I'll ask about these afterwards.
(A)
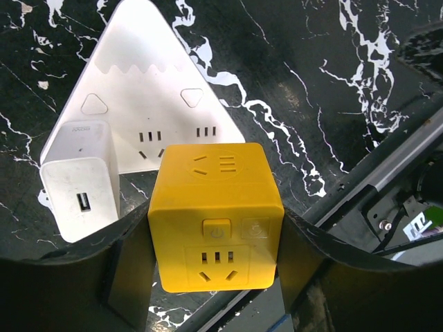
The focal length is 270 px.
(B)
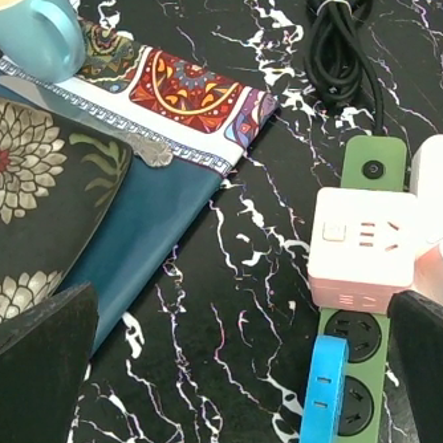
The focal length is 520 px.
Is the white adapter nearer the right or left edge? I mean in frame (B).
right
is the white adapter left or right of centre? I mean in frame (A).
left
